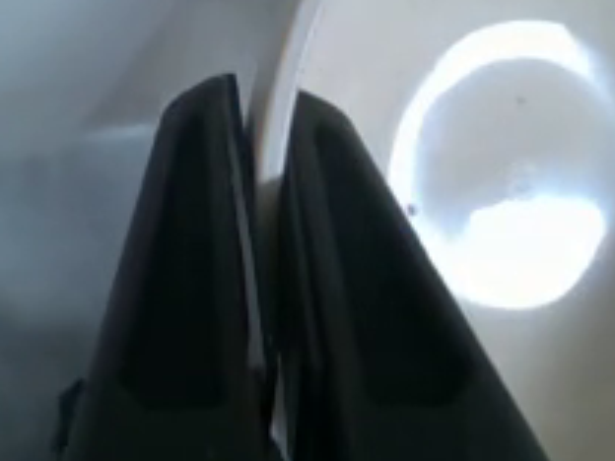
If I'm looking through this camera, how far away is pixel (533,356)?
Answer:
Close to 0.185m.
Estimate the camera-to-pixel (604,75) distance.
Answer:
Depth: 0.180m.
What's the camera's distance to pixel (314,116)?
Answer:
About 0.108m from the camera.
